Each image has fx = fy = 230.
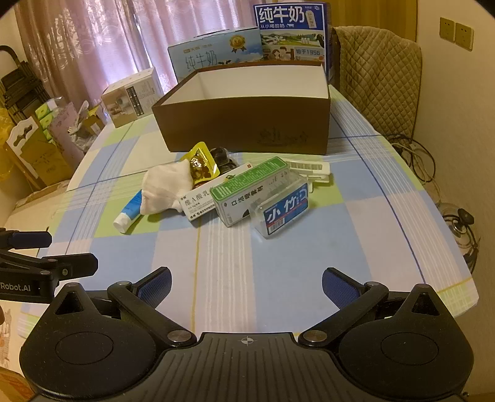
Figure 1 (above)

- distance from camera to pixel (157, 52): 122 cm
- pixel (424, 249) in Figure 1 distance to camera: 25 cm
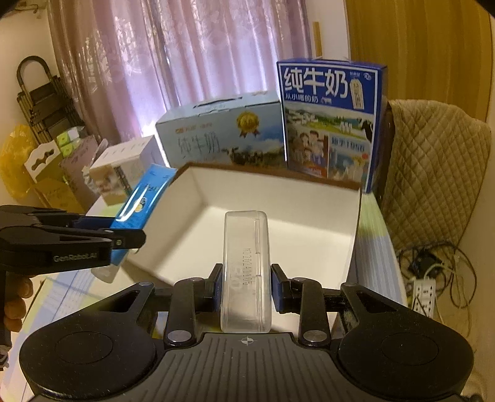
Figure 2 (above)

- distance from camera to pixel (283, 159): 51 cm
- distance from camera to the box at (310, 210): 40 cm
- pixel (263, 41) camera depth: 103 cm
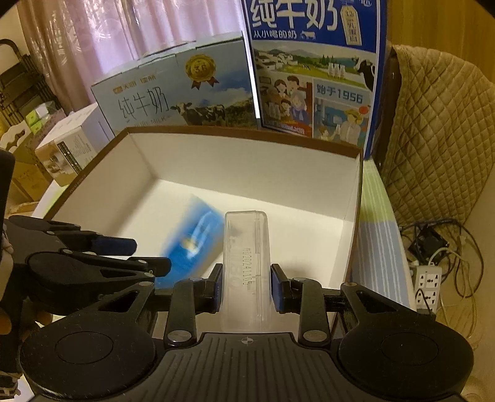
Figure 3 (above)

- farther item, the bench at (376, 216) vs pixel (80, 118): pixel (80, 118)
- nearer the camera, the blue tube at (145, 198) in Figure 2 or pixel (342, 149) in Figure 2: the blue tube at (145, 198) in Figure 2
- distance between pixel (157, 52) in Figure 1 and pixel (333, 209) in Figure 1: 161 cm
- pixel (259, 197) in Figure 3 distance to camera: 32 cm
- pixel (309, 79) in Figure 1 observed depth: 50 cm
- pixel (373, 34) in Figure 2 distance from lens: 35 cm
